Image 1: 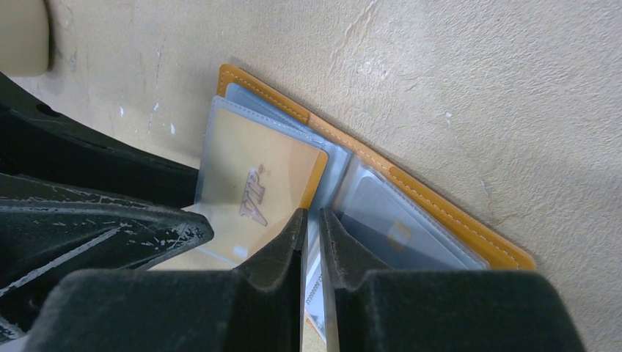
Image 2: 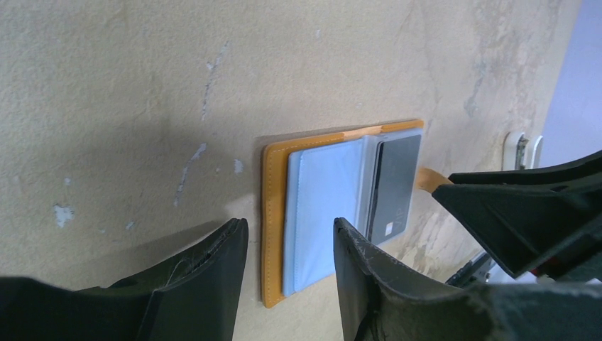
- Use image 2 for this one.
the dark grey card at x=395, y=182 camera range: 23.2 centimetres
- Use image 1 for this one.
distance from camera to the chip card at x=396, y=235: 12.7 centimetres
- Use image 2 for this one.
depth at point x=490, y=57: 31.3 centimetres
